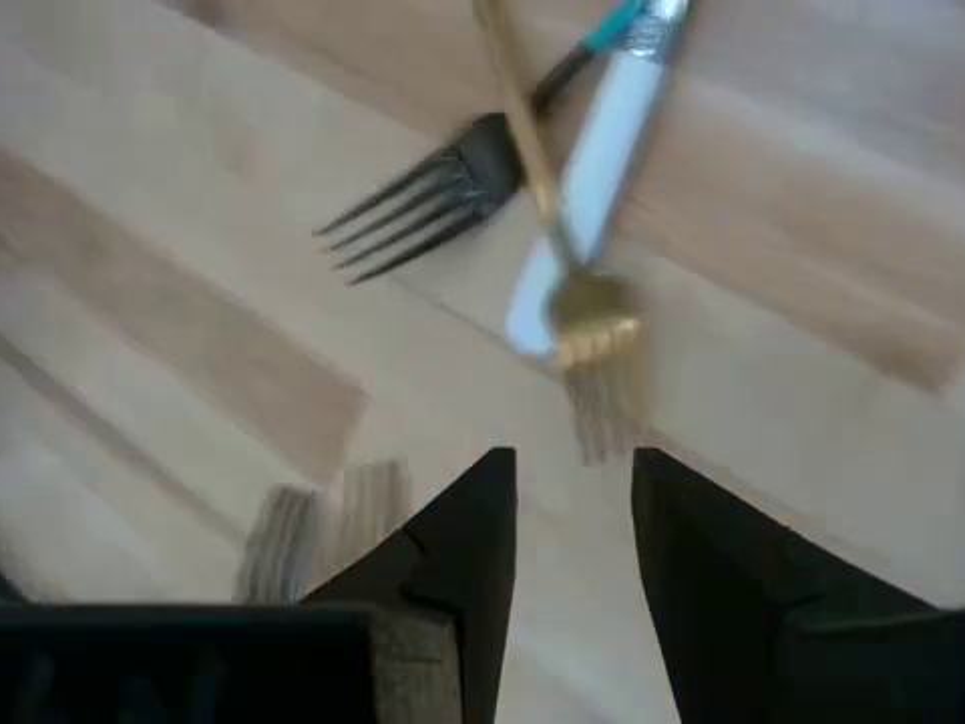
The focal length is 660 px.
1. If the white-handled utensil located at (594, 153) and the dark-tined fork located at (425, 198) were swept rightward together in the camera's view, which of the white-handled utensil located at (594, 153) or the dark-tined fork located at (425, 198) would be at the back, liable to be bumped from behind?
the dark-tined fork
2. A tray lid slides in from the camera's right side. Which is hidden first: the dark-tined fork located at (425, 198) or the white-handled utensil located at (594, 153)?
the white-handled utensil
